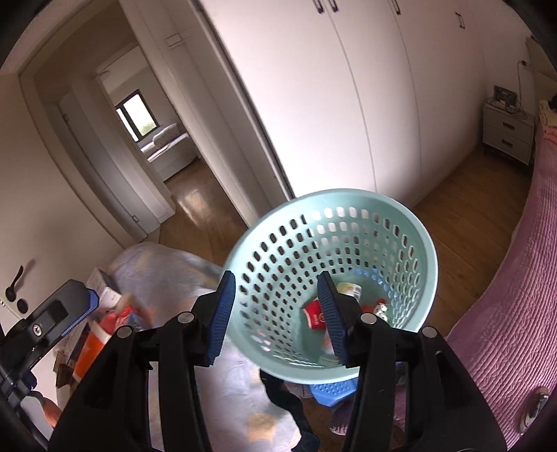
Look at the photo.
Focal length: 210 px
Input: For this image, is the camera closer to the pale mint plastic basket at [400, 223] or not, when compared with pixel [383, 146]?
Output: yes
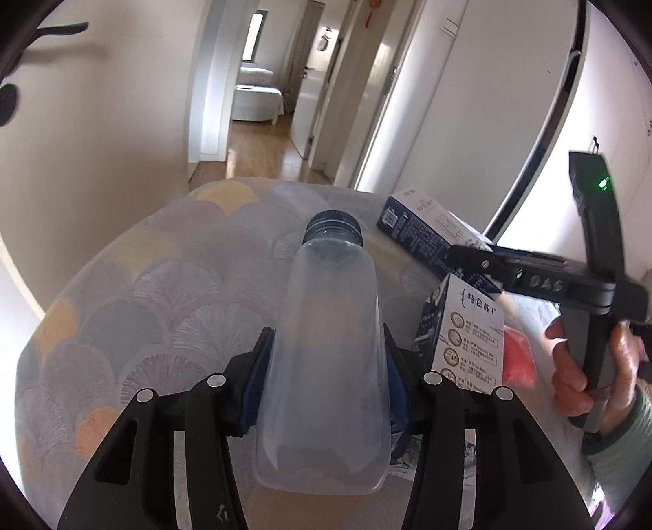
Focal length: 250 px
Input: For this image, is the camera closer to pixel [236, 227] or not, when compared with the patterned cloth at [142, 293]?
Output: no
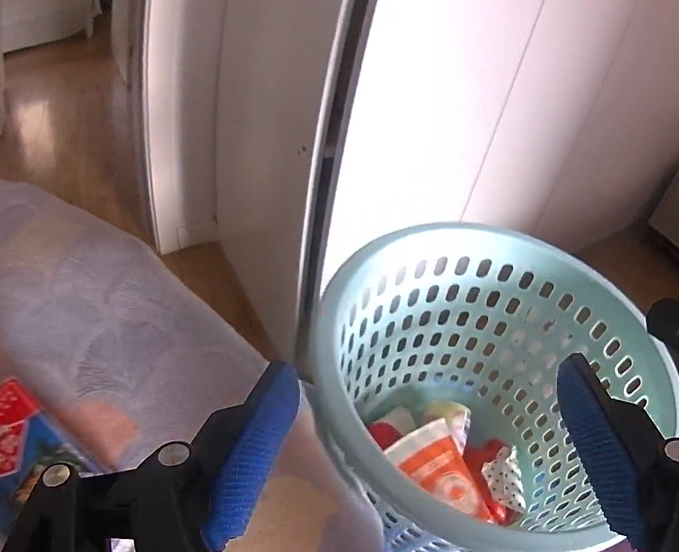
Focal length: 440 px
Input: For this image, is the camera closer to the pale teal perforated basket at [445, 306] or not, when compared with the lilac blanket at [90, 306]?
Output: no
